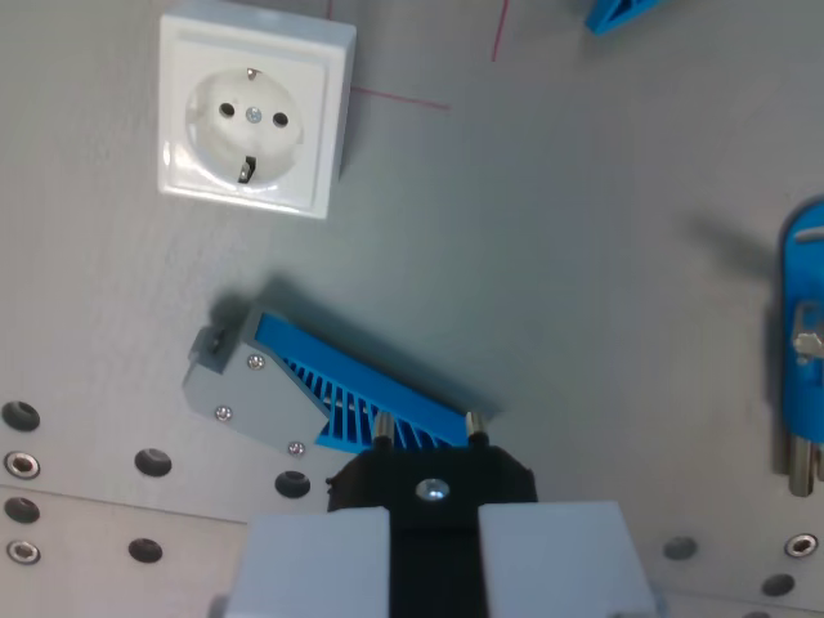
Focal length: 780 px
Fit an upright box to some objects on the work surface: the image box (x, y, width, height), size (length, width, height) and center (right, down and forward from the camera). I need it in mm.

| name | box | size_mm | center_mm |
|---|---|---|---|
| blue gray plastic bracket | [183, 306, 284, 147] | [125, 42, 40] | [-38, 40, 353] |
| blue plastic part | [255, 313, 212, 140] | [106, 32, 34] | [-28, 40, 357] |

